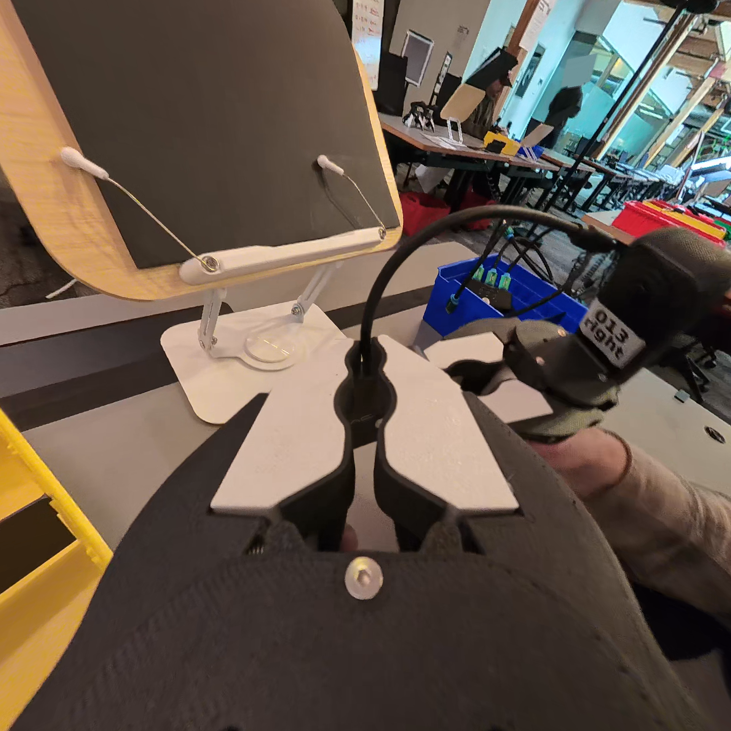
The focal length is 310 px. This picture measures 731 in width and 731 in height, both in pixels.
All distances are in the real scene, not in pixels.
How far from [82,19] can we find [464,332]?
305 mm

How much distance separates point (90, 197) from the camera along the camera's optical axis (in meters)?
0.19

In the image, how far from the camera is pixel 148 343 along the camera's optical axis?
0.37m

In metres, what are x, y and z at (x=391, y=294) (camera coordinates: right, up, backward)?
(0.050, 0.138, -0.594)

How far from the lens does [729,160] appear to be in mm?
2381

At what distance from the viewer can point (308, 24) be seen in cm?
30.5

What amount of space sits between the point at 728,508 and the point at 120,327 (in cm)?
67.0

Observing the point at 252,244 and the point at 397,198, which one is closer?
the point at 252,244

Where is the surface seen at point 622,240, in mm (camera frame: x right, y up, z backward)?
(1195, 584, -1427)

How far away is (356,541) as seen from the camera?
0.28m

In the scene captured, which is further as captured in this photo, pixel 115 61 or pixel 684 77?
pixel 684 77

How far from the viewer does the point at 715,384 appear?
2376 mm

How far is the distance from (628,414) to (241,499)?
67.4 centimetres

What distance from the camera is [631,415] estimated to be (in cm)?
53.2

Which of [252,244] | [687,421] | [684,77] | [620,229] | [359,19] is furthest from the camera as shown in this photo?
[684,77]

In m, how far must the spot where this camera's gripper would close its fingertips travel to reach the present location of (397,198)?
0.31

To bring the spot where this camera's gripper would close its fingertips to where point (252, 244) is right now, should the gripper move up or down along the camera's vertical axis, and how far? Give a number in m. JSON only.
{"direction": "up", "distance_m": 0.089}

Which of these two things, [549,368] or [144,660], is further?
[549,368]

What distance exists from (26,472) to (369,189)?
1.366ft

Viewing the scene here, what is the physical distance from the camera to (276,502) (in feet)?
0.21

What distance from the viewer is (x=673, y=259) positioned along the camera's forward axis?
144mm

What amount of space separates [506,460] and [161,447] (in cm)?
32.5

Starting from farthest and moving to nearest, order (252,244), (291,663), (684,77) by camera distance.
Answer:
1. (684,77)
2. (252,244)
3. (291,663)

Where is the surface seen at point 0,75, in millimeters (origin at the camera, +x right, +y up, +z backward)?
(-196, 156, -165)

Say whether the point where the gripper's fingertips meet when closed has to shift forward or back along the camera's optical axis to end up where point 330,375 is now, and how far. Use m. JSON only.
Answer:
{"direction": "back", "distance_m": 0.041}

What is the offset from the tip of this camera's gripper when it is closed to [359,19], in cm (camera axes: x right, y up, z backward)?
(-2.3, 134.5, -106.0)

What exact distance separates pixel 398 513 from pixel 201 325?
332 millimetres
